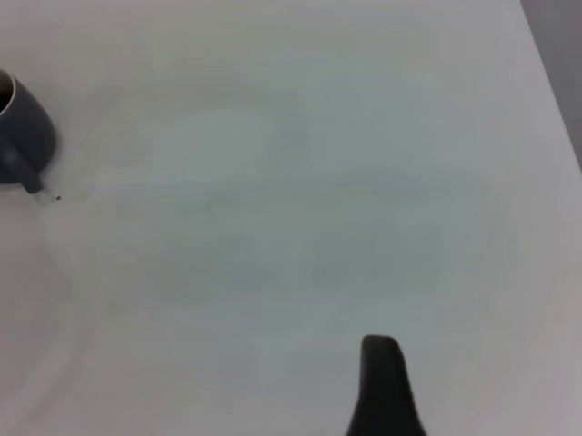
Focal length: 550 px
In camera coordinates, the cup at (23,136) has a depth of 523 mm.
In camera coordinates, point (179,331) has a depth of 478 mm.
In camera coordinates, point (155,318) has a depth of 485 mm.
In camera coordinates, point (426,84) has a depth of 614 mm.
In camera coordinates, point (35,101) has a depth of 545 mm.
